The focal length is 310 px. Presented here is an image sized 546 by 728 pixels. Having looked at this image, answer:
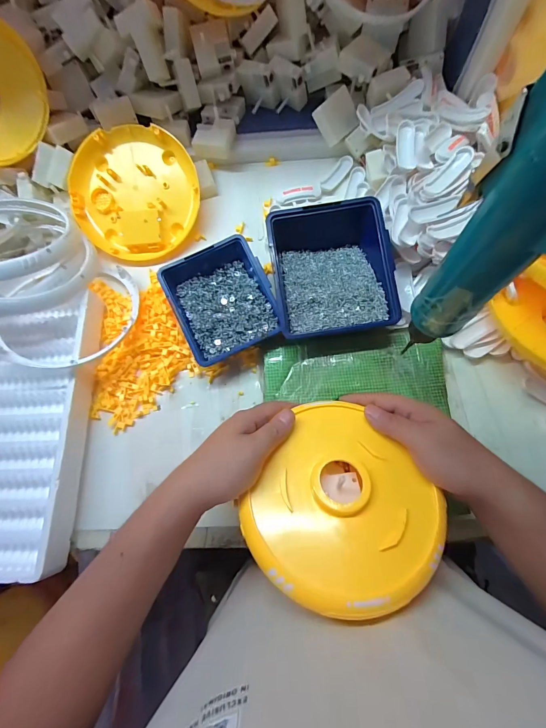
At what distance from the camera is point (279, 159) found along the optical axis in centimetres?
50.3

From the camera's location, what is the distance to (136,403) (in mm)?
407

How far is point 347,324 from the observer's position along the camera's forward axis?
1.247 feet

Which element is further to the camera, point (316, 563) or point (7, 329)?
point (7, 329)

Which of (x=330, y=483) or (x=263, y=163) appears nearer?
(x=330, y=483)

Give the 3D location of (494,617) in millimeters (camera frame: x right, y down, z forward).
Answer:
(169, 194, 238)

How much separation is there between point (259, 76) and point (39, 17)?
1.053 ft

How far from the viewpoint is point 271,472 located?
11.41 inches

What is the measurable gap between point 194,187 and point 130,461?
0.388 meters

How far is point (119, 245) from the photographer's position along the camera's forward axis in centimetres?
47.3

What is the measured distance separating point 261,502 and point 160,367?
231 millimetres

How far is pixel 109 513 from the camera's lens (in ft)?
1.262

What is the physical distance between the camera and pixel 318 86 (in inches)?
19.59

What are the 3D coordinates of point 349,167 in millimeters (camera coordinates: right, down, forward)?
(119, -306, 484)

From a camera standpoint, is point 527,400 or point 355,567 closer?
point 355,567

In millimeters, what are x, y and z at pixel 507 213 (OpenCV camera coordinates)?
(95, -61, 126)

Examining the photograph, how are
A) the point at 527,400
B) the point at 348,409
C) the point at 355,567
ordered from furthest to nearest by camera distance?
the point at 527,400 > the point at 348,409 > the point at 355,567

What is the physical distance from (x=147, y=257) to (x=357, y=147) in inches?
14.05

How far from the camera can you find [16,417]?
47.7cm

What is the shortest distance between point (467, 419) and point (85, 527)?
18.95 inches

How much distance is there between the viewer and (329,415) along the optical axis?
320 mm

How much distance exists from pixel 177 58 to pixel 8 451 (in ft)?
2.085

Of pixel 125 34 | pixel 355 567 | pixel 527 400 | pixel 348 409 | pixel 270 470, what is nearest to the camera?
pixel 355 567
